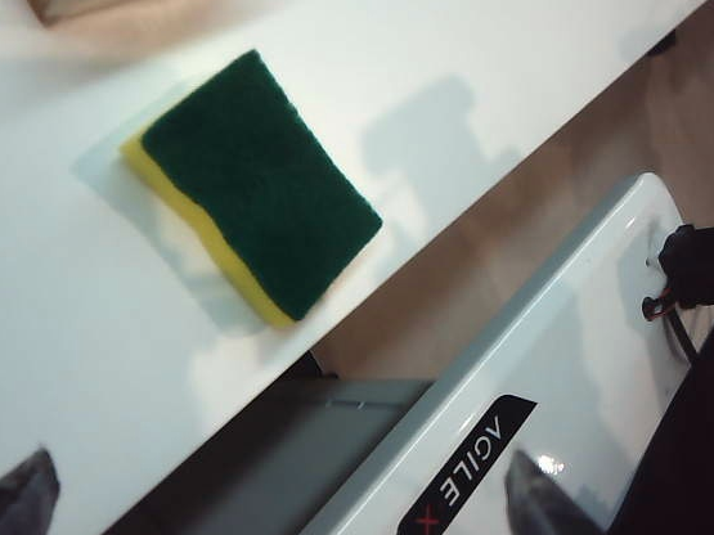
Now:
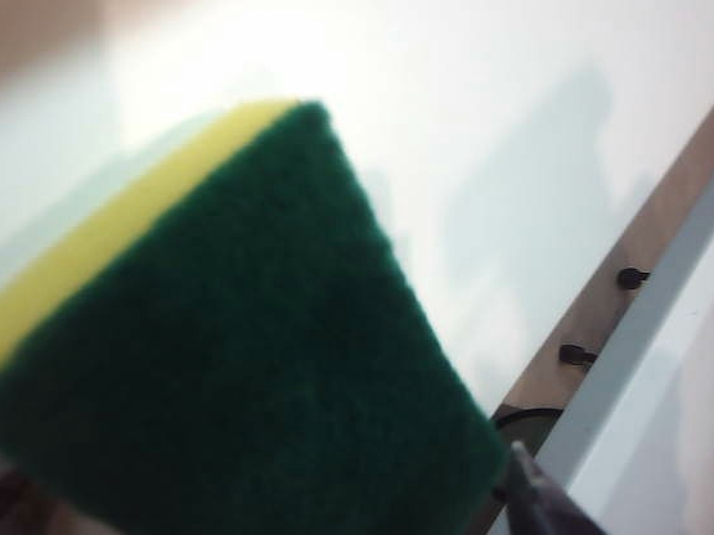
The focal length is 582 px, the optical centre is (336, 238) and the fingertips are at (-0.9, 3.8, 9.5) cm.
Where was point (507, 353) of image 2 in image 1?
[414, 224]
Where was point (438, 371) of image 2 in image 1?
[333, 174]
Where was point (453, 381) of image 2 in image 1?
[343, 179]
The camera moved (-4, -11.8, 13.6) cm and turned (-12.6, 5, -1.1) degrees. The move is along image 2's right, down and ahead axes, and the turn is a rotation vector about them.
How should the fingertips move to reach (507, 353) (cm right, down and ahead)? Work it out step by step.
Same point in image 1: (414, 224)
Lens distortion: small
Without the rotation = (414, 224) rotated by (12.6, -5, 1.1) degrees = (366, 95)
Disparity in y = 95 - 353 = -258 px
Pixels from centre = 95 - 238 = -143 px
Depth = (focal length * move down - pixels from centre * move ahead) / disparity = (582 * (-11.8) - (-143) * 13.6) / (-258) = (-6867.6 - (-1944.8)) / (-258) = -4922.8 / (-258) = 19.1 cm
Right of the camera = (x - centre x) * depth / focal length = (507 - 336) * 19.1 / 582 = 5.6 cm
Down from the camera = (y - centre y) * depth / focal length = (353 - 238) * 19.1 / 582 = 3.8 cm
From the fingertips = (right, down, depth) - fingertips = (5.6, 3.8, 19.1) - (-0.9, 3.8, 9.5) = (6.5, 0.0, 9.6) cm
If I closed now, would that point be between the fingertips? no
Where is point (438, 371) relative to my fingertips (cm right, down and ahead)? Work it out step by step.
Same point in image 1: (333, 174)
Lens distortion: small
Without the rotation = (333, 174) rotated by (12.6, -5, 1.1) degrees = (283, 38)
Disparity in y = 38 - 371 = -333 px
Pixels from centre = 38 - 238 = -200 px
Depth = (focal length * move down - pixels from centre * move ahead) / disparity = (582 * (-11.8) - (-200) * 13.6) / (-333) = (-6867.6 - (-2720)) / (-333) = -4147.6 / (-333) = 12.5 cm
Right of the camera = (x - centre x) * depth / focal length = (438 - 336) * 12.5 / 582 = 2.2 cm
Down from the camera = (y - centre y) * depth / focal length = (371 - 238) * 12.5 / 582 = 2.9 cm
From the fingertips = (right, down, depth) - fingertips = (2.2, 2.9, 12.5) - (-0.9, 3.8, 9.5) = (3.1, -0.9, 3.0) cm
If I closed now, would that point be between the fingertips? no
